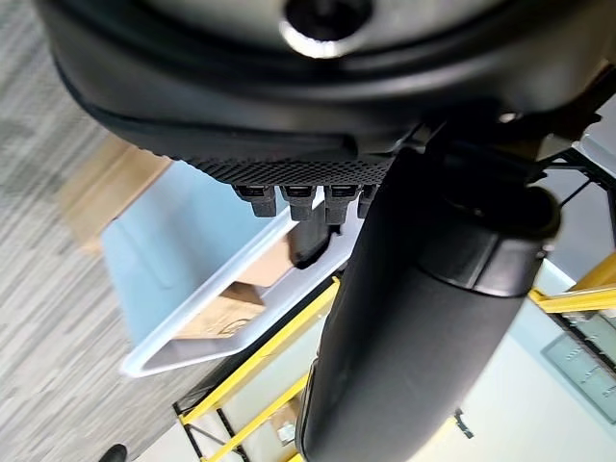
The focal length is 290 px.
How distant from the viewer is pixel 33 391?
3.869 ft

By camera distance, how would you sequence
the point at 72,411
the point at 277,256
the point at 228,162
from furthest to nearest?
the point at 72,411 > the point at 277,256 > the point at 228,162

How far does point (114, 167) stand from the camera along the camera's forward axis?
627 mm

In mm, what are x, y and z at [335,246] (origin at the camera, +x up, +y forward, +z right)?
(-11, 826, 39)

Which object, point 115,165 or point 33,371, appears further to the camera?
point 33,371

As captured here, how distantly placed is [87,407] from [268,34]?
220.0 centimetres

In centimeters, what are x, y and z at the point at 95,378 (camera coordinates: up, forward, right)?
(-65.9, 142.6, -109.8)

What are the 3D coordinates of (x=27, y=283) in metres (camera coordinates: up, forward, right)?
(-0.112, 0.814, -0.822)

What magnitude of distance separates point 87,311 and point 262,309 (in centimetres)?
70.2

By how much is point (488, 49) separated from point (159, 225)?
0.59 metres

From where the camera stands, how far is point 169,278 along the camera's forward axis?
1.598 ft

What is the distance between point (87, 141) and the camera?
0.64 meters

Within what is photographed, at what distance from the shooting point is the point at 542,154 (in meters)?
0.05

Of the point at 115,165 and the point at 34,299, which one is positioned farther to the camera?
the point at 34,299

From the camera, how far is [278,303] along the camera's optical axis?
0.83m

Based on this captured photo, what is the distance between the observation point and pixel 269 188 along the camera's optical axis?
0.12m

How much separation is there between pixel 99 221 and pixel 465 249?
71.8 cm

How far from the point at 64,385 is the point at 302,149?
180.4 cm

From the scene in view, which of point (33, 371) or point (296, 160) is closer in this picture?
point (296, 160)

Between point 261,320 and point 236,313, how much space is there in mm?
103

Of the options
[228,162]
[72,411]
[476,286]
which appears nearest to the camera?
[476,286]

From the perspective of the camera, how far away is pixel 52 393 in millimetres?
1279

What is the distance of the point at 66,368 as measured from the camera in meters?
1.22
